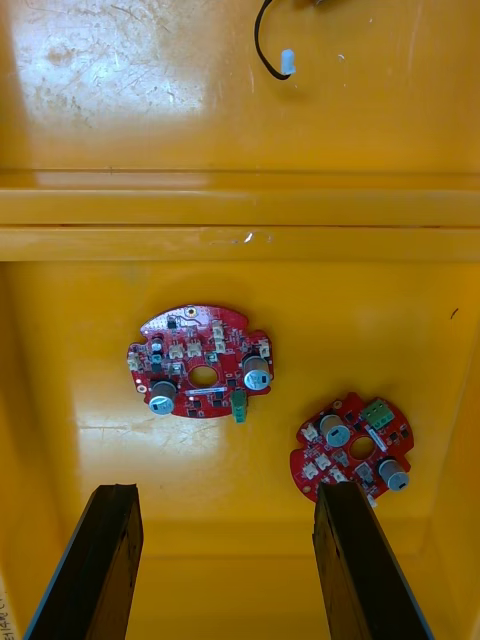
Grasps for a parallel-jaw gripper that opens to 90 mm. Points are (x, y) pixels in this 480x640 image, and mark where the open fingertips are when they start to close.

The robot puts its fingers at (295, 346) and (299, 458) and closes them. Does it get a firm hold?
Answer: No

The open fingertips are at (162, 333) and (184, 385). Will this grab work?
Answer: No

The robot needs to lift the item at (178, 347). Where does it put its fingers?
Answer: [[230, 294], [248, 417]]

